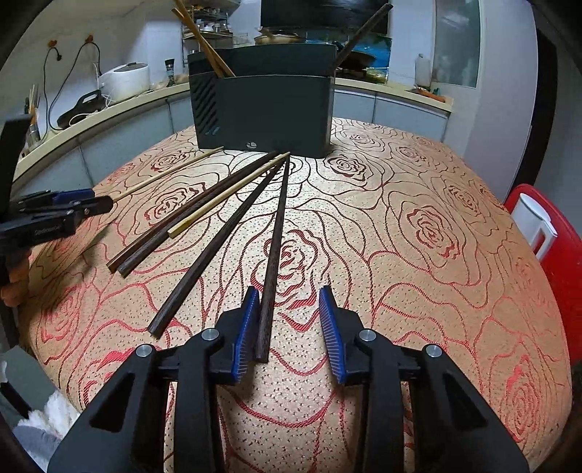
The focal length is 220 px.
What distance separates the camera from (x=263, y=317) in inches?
4.74

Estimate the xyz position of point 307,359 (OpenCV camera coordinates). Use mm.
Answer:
(10, 63, 104)

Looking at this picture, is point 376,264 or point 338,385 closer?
point 338,385

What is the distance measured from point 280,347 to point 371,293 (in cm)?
6.7

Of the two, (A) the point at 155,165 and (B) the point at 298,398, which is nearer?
(B) the point at 298,398

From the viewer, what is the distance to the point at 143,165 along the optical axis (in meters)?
0.298

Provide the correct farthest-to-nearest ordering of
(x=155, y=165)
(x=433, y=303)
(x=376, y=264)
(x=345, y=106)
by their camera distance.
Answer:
(x=345, y=106)
(x=155, y=165)
(x=376, y=264)
(x=433, y=303)

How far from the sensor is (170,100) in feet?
2.329

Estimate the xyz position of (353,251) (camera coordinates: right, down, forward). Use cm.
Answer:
(4.9, 0.9, 16.3)

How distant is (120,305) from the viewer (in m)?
0.119

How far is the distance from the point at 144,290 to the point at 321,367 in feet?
0.411

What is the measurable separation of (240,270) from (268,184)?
0.117 m

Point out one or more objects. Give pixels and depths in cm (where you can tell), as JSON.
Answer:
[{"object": "rose-patterned tablecloth", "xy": [418, 226], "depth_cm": 18.8}, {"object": "dark wooden chopstick", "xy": [275, 247], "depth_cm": 16.3}, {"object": "utensil holder", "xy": [265, 108], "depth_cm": 26.1}, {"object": "chopsticks", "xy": [204, 39]}]

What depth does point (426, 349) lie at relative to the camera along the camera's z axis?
61 mm

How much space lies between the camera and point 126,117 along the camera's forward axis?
54.2 centimetres

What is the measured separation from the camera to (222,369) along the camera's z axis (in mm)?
61

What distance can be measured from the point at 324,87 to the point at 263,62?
0.110 m

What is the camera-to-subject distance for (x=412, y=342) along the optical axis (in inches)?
4.22
